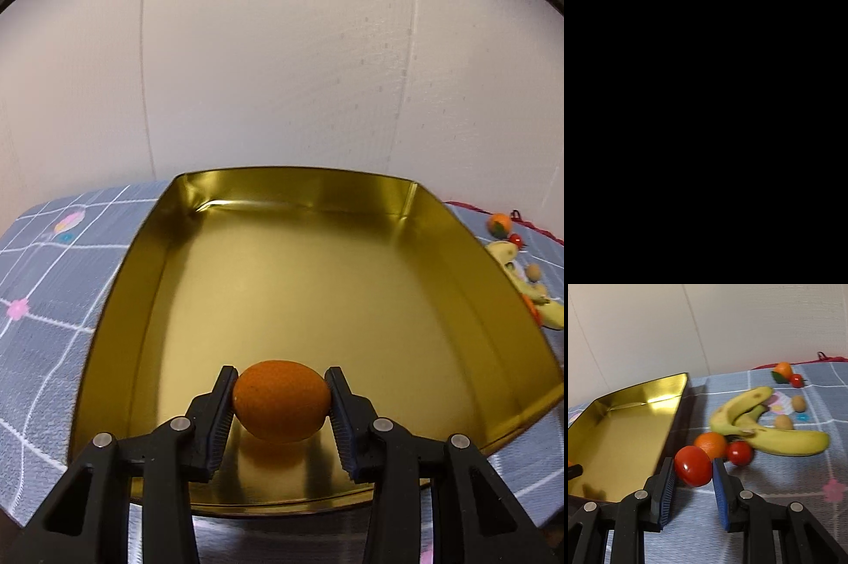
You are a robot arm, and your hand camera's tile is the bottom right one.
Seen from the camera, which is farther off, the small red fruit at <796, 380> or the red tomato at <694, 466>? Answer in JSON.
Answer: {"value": "small red fruit"}
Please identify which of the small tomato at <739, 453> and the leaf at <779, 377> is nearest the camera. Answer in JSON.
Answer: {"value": "small tomato"}
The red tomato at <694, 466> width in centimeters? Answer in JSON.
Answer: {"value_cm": 3.1}
